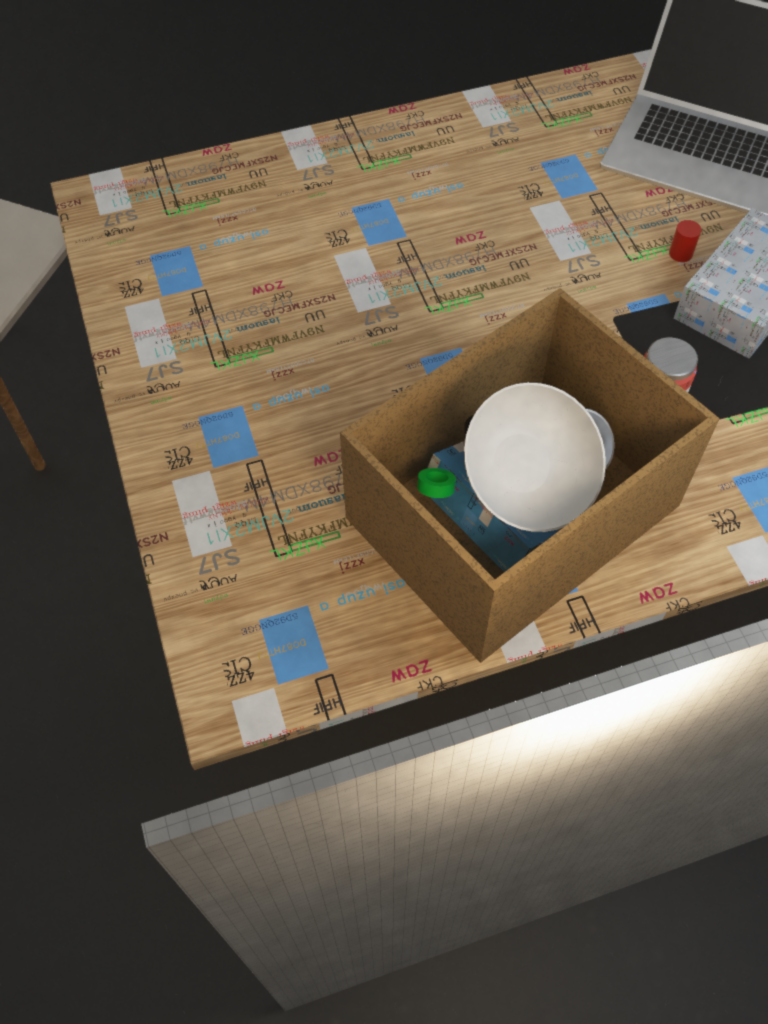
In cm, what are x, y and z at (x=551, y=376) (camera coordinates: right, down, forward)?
(26.1, -21.1, 160.6)

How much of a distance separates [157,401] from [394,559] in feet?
1.600

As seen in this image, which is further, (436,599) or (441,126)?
(441,126)

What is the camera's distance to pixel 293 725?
4.491ft

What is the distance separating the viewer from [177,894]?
205.9cm

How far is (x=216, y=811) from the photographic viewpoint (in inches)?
33.45

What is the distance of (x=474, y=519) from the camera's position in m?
1.465

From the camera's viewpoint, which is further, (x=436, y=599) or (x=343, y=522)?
(x=343, y=522)

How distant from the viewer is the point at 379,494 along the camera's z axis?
1.358m

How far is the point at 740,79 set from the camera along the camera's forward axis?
1942 millimetres

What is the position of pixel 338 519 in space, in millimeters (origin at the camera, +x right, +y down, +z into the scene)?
(-68, 11, 1533)

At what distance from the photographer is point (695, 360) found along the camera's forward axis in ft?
5.017

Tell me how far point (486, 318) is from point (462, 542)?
43.9 cm

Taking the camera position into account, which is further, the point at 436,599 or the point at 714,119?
the point at 714,119

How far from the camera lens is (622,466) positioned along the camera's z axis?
1576mm

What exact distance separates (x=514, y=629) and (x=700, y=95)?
3.927 feet

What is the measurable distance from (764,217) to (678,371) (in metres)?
0.426
